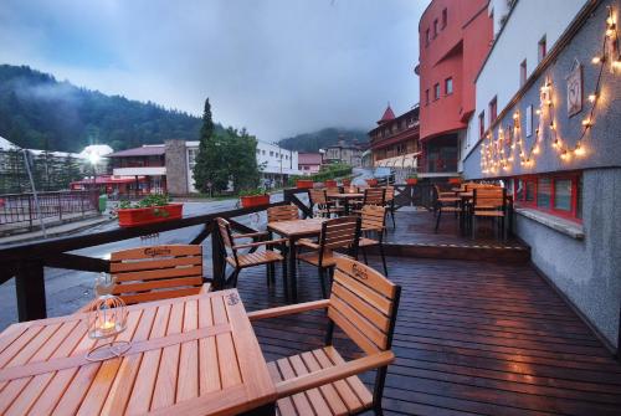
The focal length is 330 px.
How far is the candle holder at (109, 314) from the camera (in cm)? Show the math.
Edges: (110, 277), (109, 359)
Actual span ≈ 33.8 cm
Apparent span = √((110 - 109)² + (359 - 277)²) = 82 px
Distance from the camera = focal length · actual span / apparent span = 330 · 33.8 / 82 = 136.0 cm
